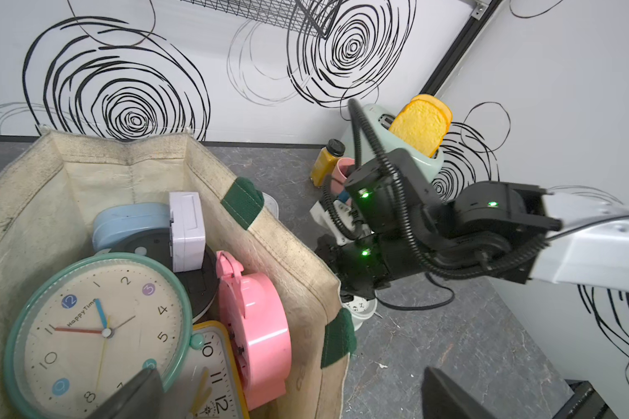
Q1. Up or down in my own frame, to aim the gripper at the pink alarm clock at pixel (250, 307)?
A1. down

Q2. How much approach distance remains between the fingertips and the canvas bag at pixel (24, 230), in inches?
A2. 4.8 in

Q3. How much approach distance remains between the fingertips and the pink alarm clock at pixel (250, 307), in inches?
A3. 4.6 in

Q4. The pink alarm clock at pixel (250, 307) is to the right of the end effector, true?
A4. no

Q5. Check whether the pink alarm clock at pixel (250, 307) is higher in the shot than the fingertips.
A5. yes

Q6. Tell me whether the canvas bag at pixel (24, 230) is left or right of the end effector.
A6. left

